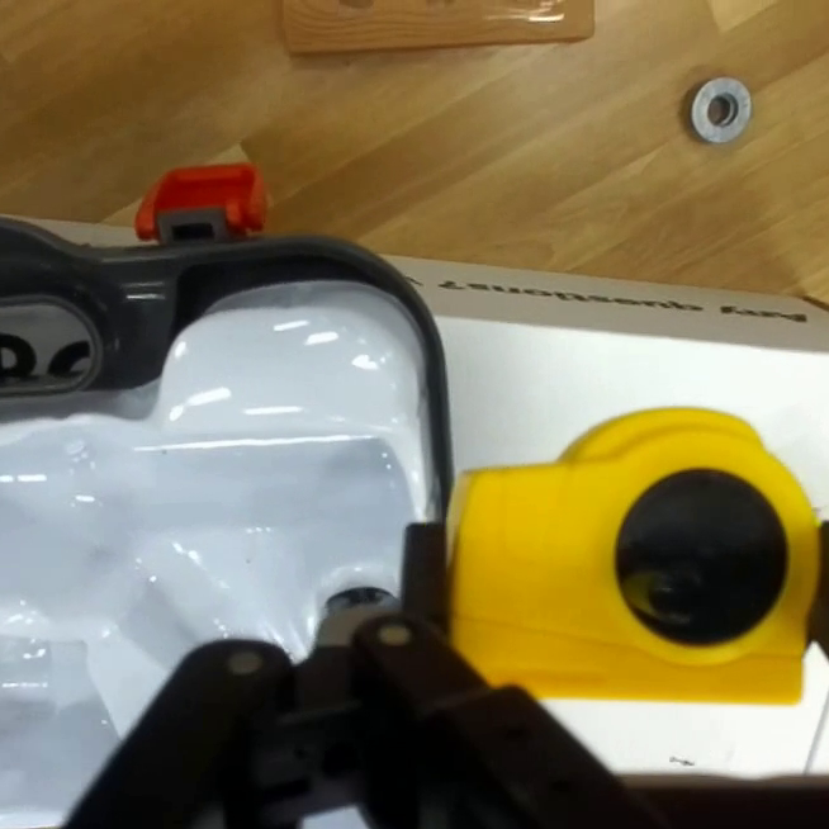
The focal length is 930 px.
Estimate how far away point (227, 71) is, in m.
0.353
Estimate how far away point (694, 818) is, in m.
0.090
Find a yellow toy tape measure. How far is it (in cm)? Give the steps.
Position in the image: (633, 549)
Edges: (631, 699), (638, 414)
Size in the image = sqrt((638 - 631)^2 + (699 - 414)^2) = 285 px
Physical size ≈ 4.9 cm
Distance = focal length * physical size / size in the image = 930 * 4.9 / 285 = 16.0 cm
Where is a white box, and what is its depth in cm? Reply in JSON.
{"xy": [576, 350], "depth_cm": 29.3}
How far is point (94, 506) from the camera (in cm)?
28.3
